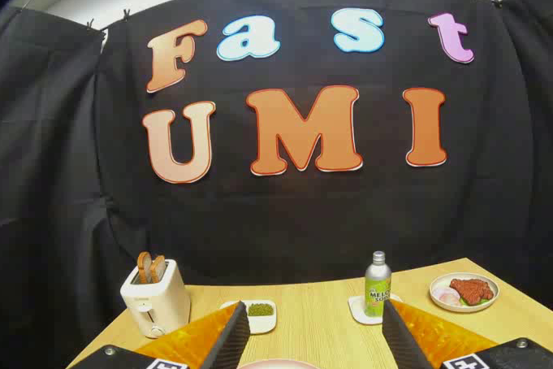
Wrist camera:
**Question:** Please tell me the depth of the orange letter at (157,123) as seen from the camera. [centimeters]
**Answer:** 79.5 centimeters

